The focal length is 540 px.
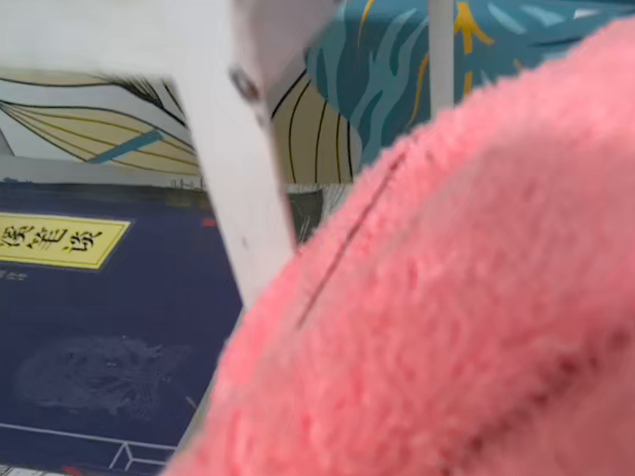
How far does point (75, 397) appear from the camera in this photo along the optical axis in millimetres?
224

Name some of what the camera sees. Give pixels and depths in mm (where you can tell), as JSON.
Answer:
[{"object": "pink fluffy cloth", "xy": [514, 361]}, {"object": "blue book", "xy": [10, 320], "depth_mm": 262}]

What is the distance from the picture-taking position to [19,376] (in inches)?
9.31

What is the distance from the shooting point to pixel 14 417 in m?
0.222

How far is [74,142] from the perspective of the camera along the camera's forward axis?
1.950ft

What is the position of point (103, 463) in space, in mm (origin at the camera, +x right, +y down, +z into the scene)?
(-70, 72, 200)

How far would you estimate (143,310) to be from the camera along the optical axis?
25.2cm

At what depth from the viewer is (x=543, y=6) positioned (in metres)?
0.393

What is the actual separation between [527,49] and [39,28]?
1.247 feet

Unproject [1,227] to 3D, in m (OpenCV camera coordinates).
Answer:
(-0.151, -0.002, 0.314)

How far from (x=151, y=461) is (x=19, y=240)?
15.3 centimetres

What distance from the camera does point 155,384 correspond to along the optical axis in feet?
0.724

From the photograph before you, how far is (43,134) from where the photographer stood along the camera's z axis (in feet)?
1.972
